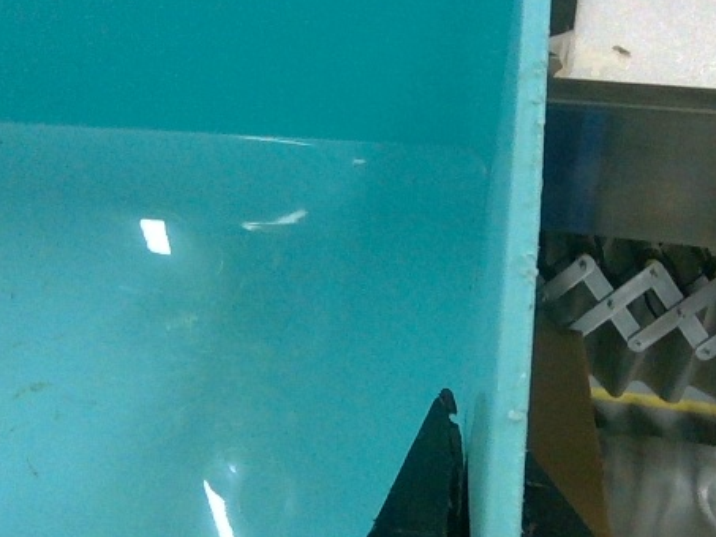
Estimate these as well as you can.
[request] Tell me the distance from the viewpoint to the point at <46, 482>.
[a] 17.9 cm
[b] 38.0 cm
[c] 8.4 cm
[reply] a
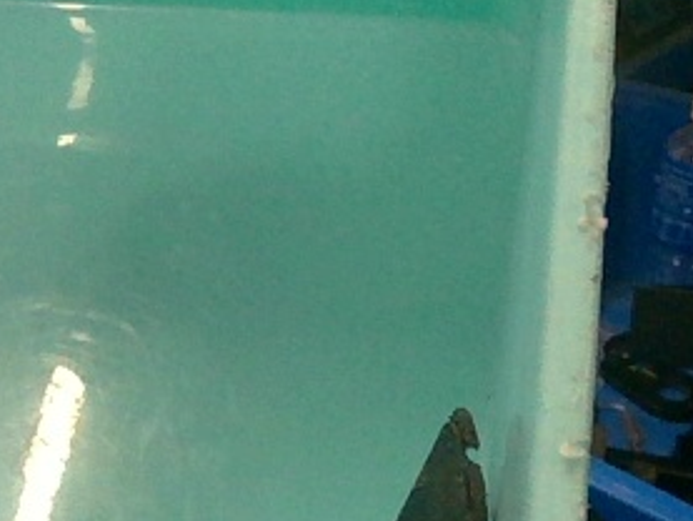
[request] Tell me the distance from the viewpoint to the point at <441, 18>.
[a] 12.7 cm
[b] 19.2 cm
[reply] b
